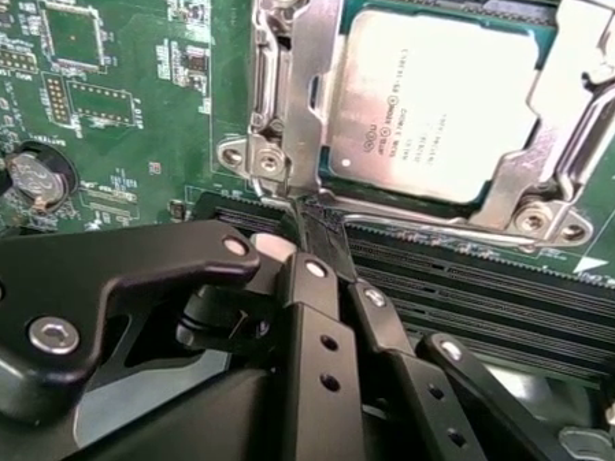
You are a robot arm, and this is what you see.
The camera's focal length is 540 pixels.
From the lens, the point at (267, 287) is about 116 millimeters away.
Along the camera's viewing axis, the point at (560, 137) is 126 millimeters out.
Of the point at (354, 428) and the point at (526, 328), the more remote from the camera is the point at (526, 328).
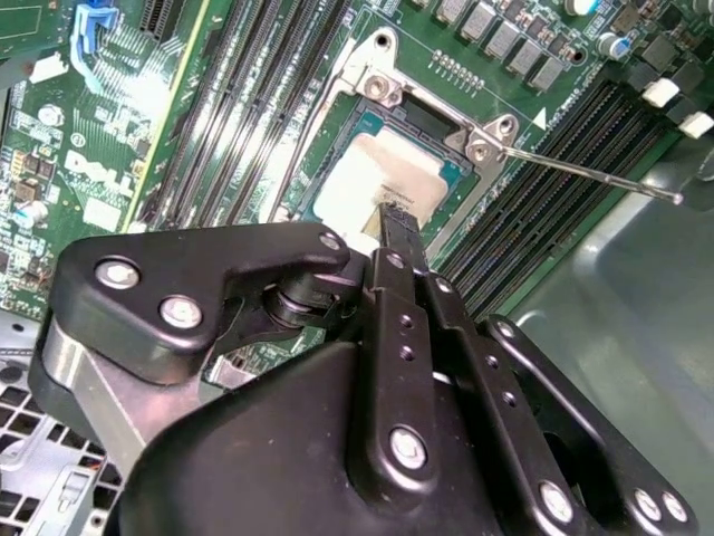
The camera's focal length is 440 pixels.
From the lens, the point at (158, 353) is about 66 millimeters away.
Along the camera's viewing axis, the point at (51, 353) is 72 millimeters out.
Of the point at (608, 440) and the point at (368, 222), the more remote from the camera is the point at (368, 222).
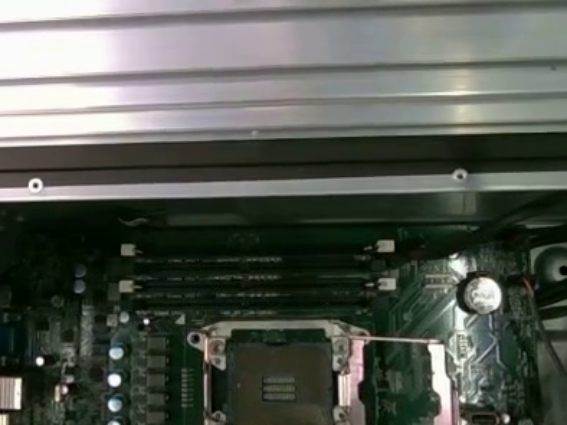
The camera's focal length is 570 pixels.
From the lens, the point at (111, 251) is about 327 millimeters away.
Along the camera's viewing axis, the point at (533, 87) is 368 millimeters out.
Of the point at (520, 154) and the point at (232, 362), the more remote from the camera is the point at (232, 362).
